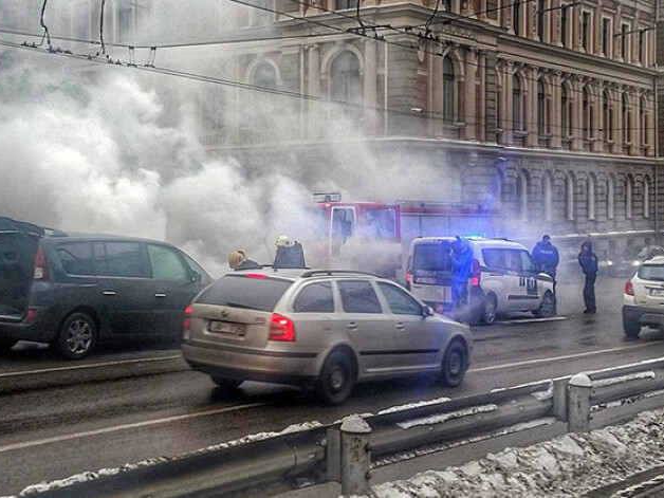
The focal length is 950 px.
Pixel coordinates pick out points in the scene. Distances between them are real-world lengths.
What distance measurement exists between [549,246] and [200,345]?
15588 millimetres

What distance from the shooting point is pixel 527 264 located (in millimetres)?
20221

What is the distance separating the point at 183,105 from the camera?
3064 centimetres

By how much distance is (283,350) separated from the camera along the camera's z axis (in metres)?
9.35

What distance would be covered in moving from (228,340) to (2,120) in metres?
15.3

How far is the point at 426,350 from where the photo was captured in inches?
432

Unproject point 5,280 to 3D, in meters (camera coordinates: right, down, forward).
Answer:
(-4.33, 0.42, 12.59)

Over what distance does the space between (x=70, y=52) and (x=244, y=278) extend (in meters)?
13.2

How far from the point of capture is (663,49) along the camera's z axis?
58.8 metres

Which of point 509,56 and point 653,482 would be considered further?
point 509,56

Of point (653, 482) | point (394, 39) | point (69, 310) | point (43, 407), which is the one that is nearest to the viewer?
point (653, 482)

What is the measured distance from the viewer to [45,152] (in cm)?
2277

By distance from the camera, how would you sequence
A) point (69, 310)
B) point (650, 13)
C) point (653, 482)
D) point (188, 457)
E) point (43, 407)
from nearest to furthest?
point (188, 457) < point (653, 482) < point (43, 407) < point (69, 310) < point (650, 13)

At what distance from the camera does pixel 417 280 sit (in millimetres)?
19291

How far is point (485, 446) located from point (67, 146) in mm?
17582

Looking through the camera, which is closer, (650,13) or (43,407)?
(43,407)

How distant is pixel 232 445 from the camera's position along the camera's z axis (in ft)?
16.4

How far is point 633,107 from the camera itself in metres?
56.7

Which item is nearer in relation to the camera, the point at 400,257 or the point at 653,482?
the point at 653,482

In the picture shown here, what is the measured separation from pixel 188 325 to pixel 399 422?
14.6ft

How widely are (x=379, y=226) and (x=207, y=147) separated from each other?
24.7 ft

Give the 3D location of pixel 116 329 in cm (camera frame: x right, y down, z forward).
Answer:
(-295, 110, 1301)

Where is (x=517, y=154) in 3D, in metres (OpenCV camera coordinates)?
(8.80, -4.46, 44.88)
